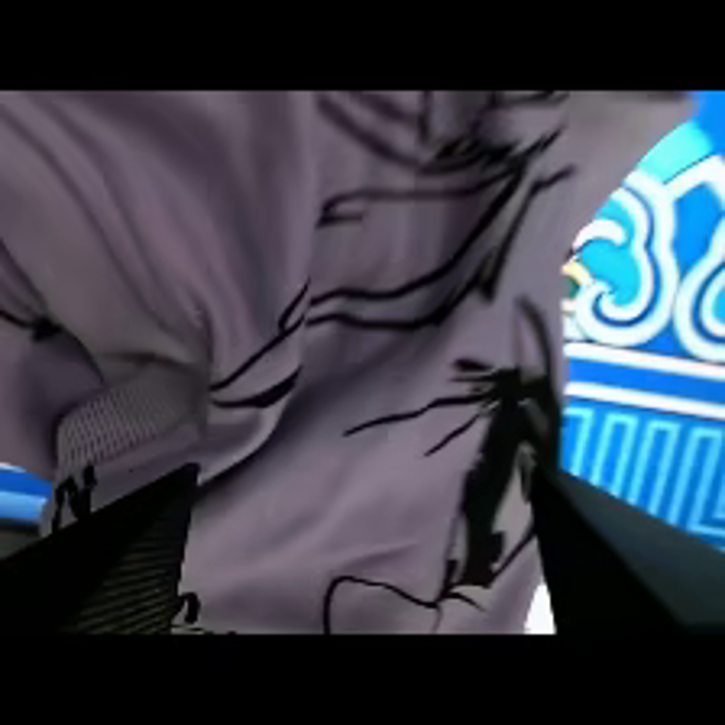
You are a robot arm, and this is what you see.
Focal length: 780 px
The depth of the spot at pixel (x=671, y=156) is 0.249 m.
The range from the camera to the spot at pixel (x=593, y=402) is 0.270 m.
The distance from the camera to the spot at pixel (x=694, y=448) is 0.274 m.
The z-distance from the camera to the spot at pixel (x=648, y=286) is 0.260 m.
From where the picture was taken, the spot at pixel (x=697, y=480) is about 0.277 m away.
The z-distance from the camera to the spot at pixel (x=716, y=234) is 0.256 m.
In this image, the depth of the spot at pixel (x=587, y=390) is roughly 0.269 m.
